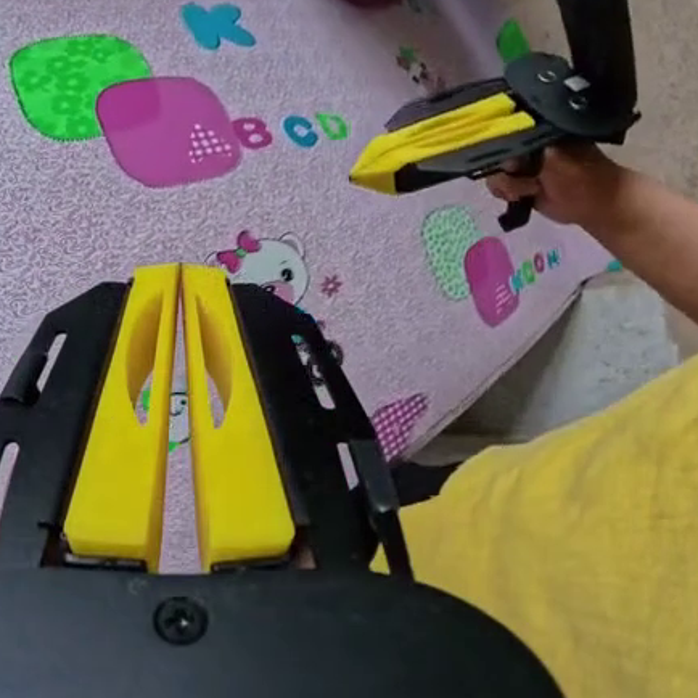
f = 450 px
(1) For this image, determine the depth of the spot at (393, 375). (Unit: millimeters)
Solution: 442
(2) what is distance of the spot at (484, 296) to the camera
(Unit: millimeters)
Solution: 564
(3) Is the spot at (129, 312) in front of the spot at (565, 325), as seen from the camera?
Solution: yes
(4) When you look at this photo, can you tell me which of the two, the spot at (523, 420) or the spot at (47, 248), is positioned farther away from the camera that took it?
Solution: spot at (523, 420)
(5) In this picture, how far from the camera is the spot at (433, 618) in millimeters?
Solution: 58
(6) Distance of the spot at (433, 618) relative to the spot at (129, 312) in millimeters?
Solution: 85
